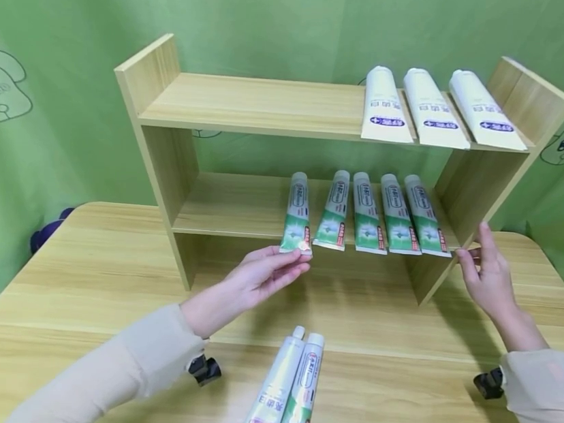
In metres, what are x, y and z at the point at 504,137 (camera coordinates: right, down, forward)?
(0.216, -0.080, 0.316)

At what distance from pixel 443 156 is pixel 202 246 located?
0.494 metres

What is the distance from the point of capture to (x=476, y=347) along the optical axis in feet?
1.662

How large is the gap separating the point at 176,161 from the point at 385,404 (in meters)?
0.466

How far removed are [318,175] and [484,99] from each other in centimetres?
31.6

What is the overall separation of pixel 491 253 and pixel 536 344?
0.409 ft

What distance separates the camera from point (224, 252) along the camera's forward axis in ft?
2.279

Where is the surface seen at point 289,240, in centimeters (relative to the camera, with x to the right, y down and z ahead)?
(1.0, 4.2, 43.1)

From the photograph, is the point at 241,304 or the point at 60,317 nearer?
the point at 241,304

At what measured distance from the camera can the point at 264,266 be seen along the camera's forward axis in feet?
1.269

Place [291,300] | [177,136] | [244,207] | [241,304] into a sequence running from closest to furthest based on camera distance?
[241,304] < [177,136] < [244,207] < [291,300]

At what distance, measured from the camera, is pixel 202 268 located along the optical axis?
24.40 inches

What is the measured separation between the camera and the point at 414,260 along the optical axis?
0.613m

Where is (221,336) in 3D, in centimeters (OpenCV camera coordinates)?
(-9.5, 21.8, 51.6)

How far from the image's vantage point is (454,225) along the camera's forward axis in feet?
1.542

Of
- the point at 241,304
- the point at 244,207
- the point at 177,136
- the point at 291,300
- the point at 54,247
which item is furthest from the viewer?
the point at 54,247

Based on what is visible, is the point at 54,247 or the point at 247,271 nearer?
the point at 247,271

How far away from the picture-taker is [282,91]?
435 mm

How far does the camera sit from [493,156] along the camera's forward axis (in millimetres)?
386

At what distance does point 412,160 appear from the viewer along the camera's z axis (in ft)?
2.006

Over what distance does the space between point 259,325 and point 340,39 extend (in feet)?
1.593

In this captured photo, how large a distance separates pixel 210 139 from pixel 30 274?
0.407 m
